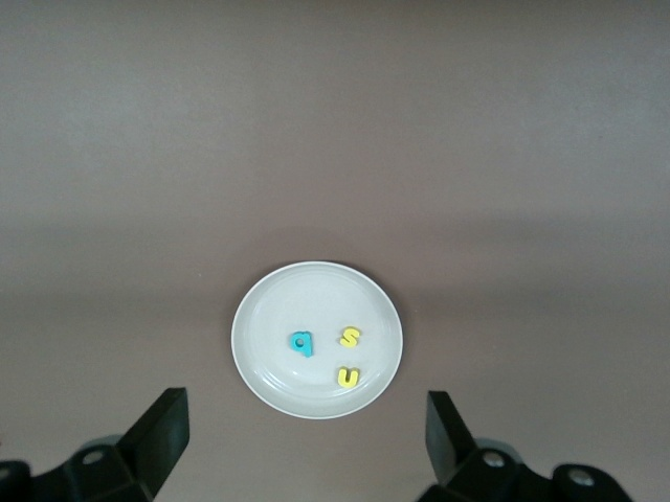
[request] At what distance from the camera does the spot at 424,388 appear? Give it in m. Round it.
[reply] Approximately 0.50 metres.
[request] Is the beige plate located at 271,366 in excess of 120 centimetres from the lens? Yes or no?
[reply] No
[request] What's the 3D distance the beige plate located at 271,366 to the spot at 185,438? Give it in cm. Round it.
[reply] Around 35 centimetres.
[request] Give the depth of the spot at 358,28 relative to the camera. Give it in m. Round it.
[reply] Roughly 0.42 metres from the viewpoint.
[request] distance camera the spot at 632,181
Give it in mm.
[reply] 445 millimetres.
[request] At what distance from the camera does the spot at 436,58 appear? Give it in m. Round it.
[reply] The spot at 436,58 sits about 0.42 metres away.
